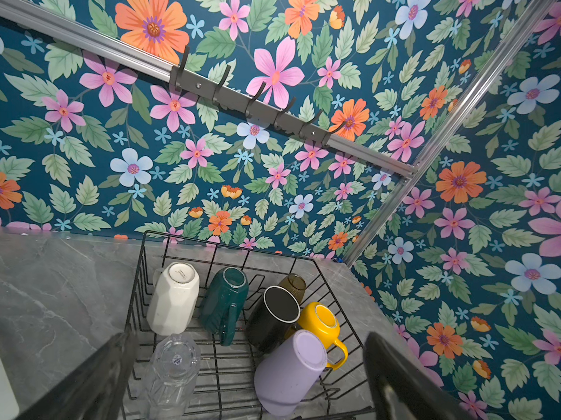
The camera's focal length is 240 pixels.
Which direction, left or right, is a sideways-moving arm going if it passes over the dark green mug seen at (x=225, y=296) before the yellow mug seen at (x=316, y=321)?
Right.
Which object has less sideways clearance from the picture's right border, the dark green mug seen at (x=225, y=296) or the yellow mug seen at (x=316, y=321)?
The yellow mug.
